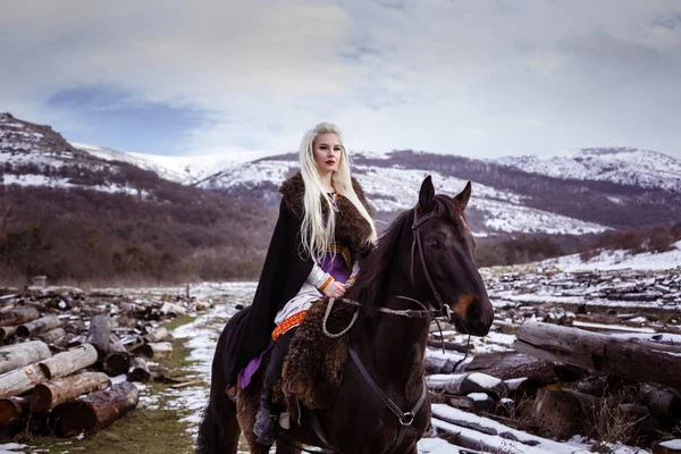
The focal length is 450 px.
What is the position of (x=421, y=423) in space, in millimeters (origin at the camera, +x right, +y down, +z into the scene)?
(543, 1317, 2980)

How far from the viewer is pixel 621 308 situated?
13.4 m

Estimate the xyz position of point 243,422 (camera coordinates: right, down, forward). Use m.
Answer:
(-0.77, 1.55, 3.53)

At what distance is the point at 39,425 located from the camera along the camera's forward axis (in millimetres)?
6426

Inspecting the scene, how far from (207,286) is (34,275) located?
42.1 feet

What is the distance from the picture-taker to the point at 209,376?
1011 centimetres

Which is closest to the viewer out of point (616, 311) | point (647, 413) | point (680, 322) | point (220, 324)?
point (647, 413)

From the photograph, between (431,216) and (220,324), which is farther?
(220,324)

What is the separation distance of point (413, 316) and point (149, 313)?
57.2ft

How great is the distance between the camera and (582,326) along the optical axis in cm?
936

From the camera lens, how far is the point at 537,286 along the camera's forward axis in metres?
23.0

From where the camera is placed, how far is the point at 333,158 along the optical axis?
3557mm

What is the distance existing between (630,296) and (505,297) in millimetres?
5919

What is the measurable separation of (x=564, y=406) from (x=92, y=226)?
59056mm

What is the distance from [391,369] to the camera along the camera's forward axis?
9.59ft

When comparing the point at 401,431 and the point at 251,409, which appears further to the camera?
the point at 251,409

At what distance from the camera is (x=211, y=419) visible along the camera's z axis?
425 centimetres

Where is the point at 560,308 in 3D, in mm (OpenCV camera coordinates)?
(7447, 2752, 15117)

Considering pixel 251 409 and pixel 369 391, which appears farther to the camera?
pixel 251 409

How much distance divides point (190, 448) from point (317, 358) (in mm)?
4183

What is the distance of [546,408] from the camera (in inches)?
243

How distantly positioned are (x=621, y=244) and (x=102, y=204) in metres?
74.2

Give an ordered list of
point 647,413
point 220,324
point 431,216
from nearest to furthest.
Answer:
point 431,216
point 647,413
point 220,324
